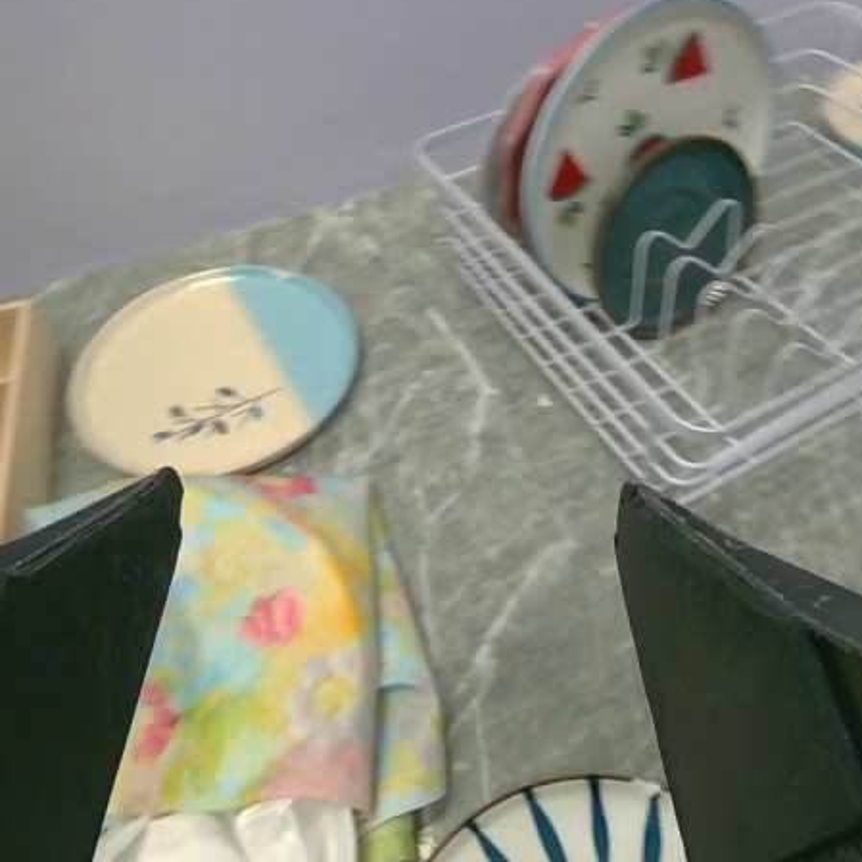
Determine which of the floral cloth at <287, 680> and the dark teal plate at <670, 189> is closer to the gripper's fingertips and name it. The floral cloth.
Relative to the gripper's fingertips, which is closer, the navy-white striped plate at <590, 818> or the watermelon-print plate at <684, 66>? The navy-white striped plate.
